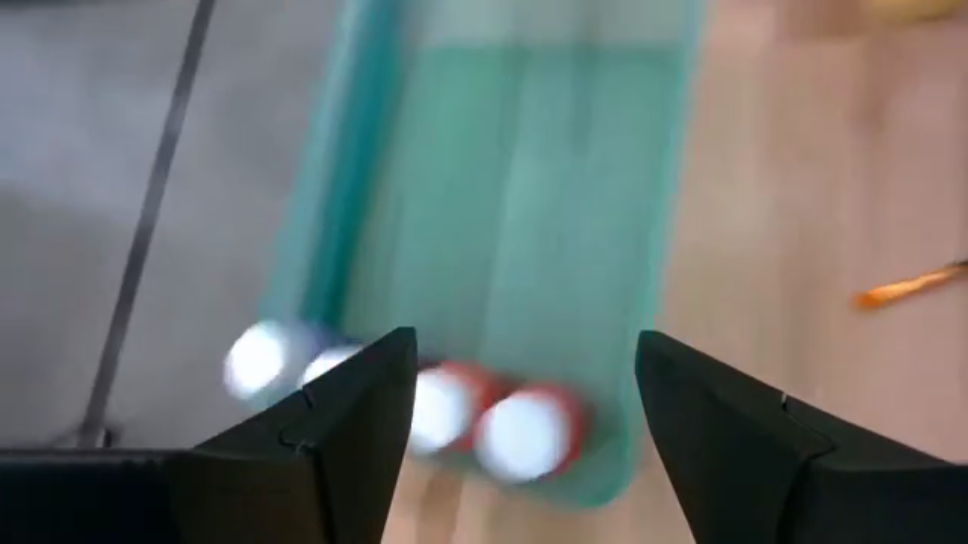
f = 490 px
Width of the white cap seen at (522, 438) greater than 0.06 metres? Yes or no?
No
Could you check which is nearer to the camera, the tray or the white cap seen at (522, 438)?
The white cap
